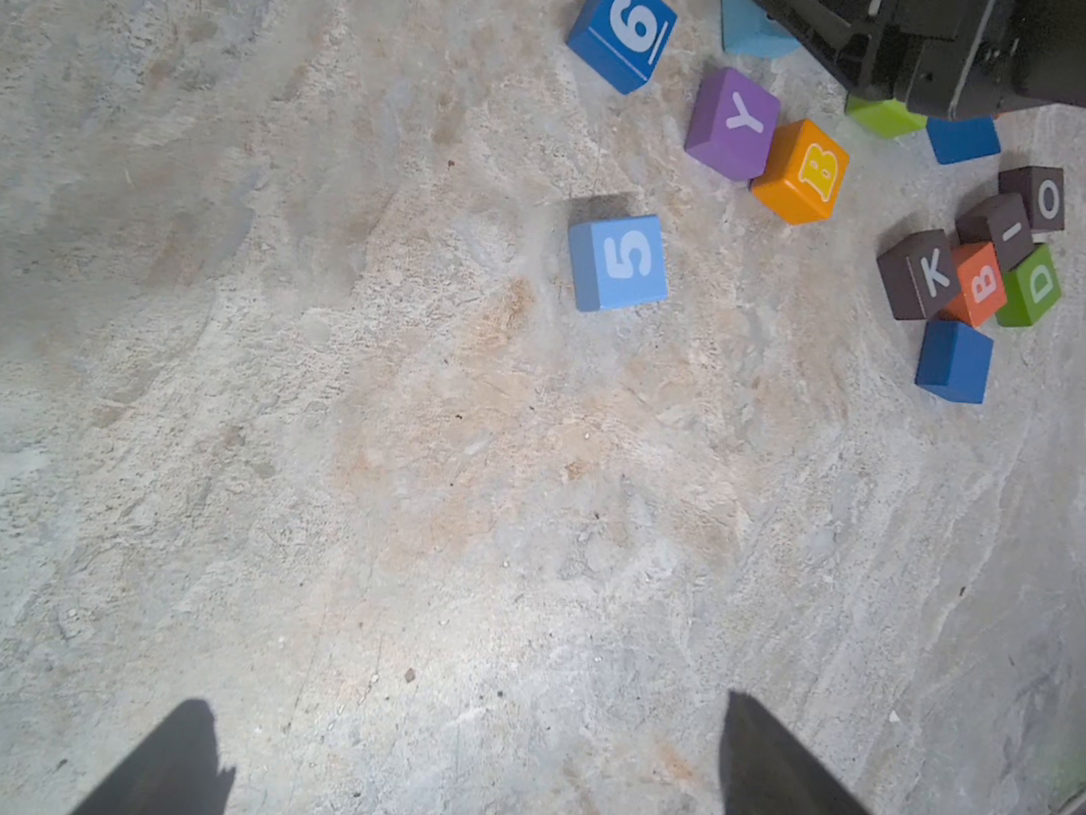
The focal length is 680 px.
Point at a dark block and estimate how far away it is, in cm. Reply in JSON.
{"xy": [919, 265], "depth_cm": 30.4}
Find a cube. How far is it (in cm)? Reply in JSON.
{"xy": [620, 28], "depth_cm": 23.7}
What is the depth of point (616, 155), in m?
0.254
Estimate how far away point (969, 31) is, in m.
0.203
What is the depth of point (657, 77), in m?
0.261
